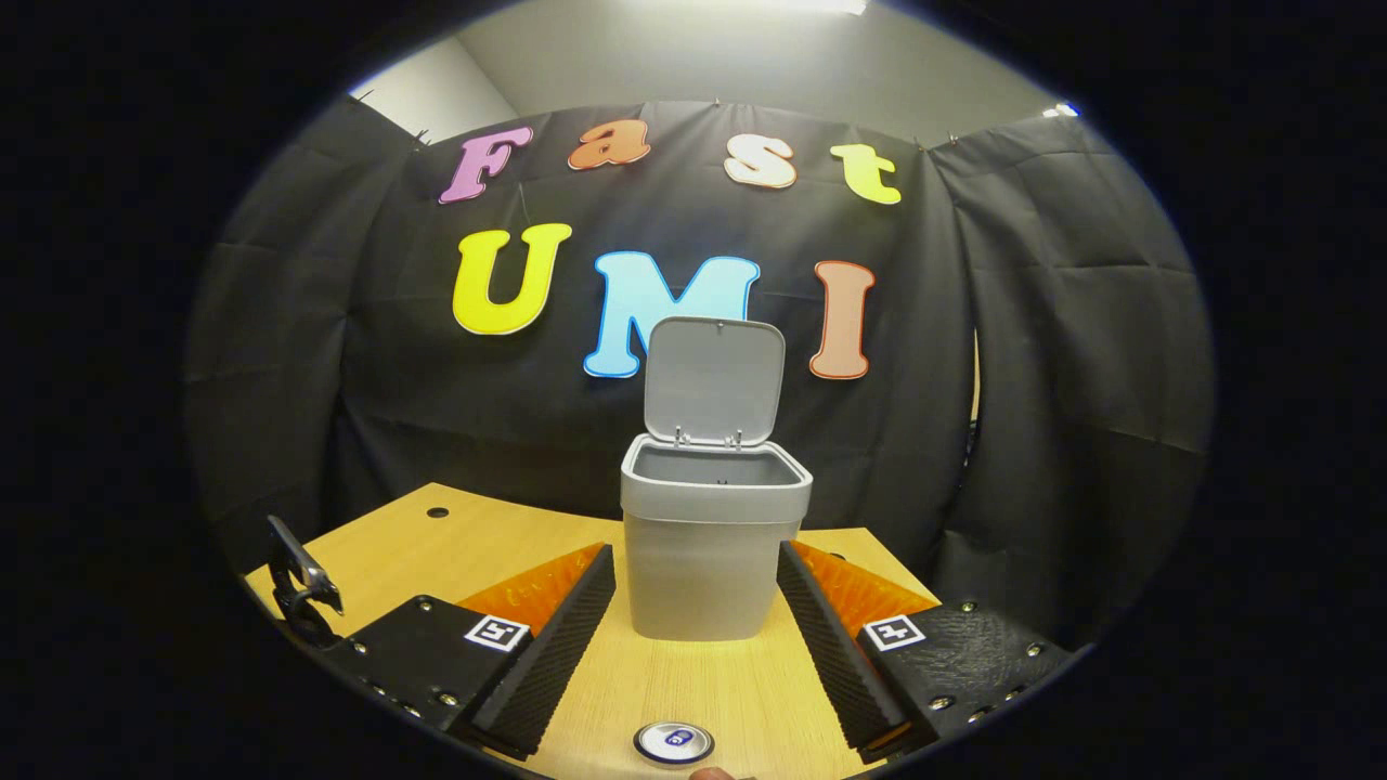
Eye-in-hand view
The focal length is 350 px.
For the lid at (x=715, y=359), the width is 189 millimeters.
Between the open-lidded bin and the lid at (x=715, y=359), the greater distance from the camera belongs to the lid.
